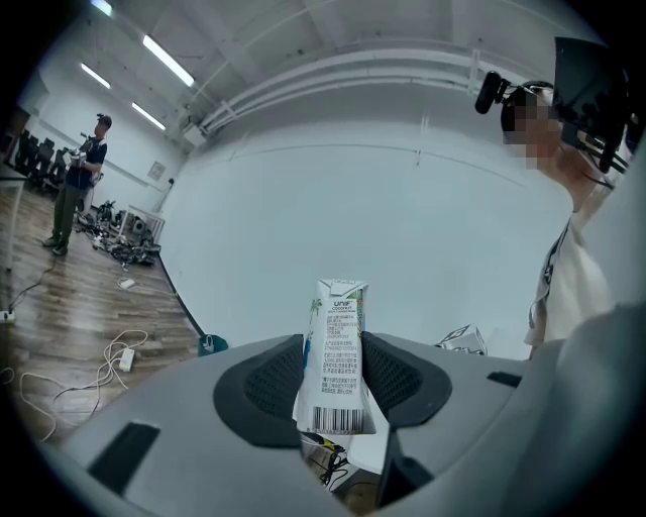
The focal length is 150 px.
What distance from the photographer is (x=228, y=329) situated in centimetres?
113.8

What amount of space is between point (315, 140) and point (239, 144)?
1732mm

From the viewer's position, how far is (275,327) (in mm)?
989

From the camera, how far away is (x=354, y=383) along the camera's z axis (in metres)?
0.090

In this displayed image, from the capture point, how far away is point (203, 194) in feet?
6.777

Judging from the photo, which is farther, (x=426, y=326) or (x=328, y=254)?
(x=328, y=254)

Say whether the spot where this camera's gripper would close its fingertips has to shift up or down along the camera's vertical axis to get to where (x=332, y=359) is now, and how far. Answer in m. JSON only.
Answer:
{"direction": "down", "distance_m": 0.020}

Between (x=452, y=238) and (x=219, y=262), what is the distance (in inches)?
78.17

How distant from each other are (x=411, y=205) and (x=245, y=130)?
330.5cm

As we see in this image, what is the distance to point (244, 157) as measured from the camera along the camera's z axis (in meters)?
1.837

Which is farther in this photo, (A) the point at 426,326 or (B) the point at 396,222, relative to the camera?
(B) the point at 396,222

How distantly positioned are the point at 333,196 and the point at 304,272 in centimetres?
60.2

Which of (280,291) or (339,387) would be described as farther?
(280,291)

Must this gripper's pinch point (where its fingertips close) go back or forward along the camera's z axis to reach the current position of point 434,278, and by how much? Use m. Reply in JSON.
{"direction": "forward", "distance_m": 0.634}

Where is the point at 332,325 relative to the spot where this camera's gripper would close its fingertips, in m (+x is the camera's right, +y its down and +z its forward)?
(-0.006, -0.003, 0.000)

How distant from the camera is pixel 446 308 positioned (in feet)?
2.231

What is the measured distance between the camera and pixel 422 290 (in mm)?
752

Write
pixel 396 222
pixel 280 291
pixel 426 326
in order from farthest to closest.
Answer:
pixel 280 291
pixel 396 222
pixel 426 326

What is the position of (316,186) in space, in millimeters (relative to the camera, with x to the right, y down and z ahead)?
(-111, -601, 1190)

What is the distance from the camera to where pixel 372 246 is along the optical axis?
0.911 metres

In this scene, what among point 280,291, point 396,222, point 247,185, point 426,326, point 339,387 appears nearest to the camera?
point 339,387

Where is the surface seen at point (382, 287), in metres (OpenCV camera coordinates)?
(0.294, 0.160, 0.834)

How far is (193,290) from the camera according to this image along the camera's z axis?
1.498 meters

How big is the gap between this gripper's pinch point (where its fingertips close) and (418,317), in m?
0.811

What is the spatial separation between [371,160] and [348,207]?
48.2 centimetres

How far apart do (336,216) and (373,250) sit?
1.190 ft

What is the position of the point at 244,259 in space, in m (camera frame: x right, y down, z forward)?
(-0.761, -0.001, 1.267)
